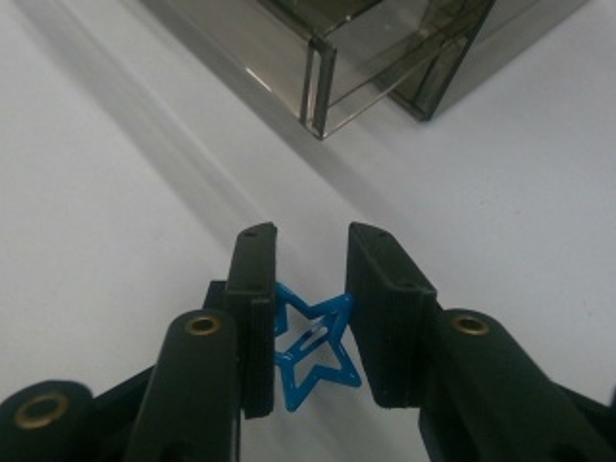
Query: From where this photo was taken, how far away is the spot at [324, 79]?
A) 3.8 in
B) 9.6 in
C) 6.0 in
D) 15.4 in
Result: A
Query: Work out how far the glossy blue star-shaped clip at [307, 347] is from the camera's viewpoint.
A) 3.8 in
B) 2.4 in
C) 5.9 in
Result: A
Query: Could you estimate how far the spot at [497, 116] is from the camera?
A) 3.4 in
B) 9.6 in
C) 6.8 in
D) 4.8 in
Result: C
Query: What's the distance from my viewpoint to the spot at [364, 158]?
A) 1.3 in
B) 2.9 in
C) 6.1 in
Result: C
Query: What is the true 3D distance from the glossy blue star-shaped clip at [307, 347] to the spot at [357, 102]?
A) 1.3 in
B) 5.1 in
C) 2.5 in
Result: C
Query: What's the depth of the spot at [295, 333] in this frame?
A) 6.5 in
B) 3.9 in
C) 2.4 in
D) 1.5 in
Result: B
